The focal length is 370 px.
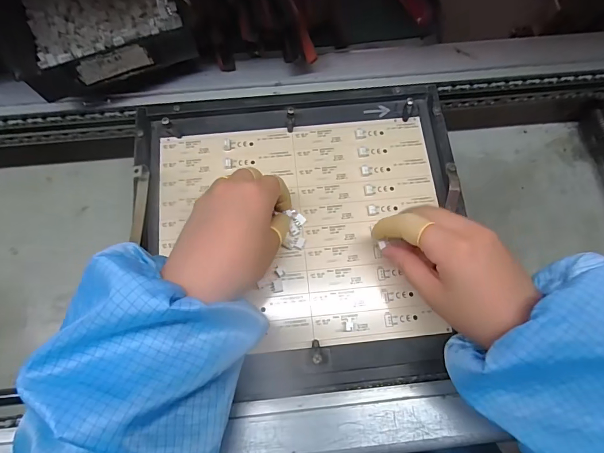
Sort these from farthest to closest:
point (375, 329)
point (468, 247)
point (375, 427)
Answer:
point (375, 329) > point (375, 427) > point (468, 247)

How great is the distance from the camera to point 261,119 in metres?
0.372

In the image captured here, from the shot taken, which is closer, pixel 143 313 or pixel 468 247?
pixel 143 313

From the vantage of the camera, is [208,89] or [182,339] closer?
[182,339]

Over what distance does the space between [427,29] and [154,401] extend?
16.66 inches

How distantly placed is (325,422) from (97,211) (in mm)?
369

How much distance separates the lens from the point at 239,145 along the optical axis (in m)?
0.366

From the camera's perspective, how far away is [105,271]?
208mm

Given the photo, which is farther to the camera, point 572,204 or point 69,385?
point 572,204

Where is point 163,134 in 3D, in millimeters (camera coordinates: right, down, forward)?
(-137, -91, 368)

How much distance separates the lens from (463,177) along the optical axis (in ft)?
1.527

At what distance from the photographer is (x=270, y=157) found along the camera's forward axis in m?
0.364

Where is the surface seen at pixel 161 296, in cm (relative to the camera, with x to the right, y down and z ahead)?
(-7.5, 3.7, 19.7)

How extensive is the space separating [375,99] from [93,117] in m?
0.287

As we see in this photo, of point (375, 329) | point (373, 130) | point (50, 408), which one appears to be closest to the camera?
point (50, 408)

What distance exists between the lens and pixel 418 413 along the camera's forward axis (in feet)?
0.960

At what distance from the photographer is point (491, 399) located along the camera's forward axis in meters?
0.246

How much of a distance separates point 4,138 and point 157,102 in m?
0.191

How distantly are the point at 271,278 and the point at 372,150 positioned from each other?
0.159 metres

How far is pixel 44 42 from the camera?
34.8cm

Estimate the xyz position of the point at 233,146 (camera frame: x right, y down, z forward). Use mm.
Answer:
(-67, -79, 365)

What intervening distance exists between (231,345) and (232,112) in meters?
0.237

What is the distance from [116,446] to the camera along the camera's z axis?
18.7 centimetres
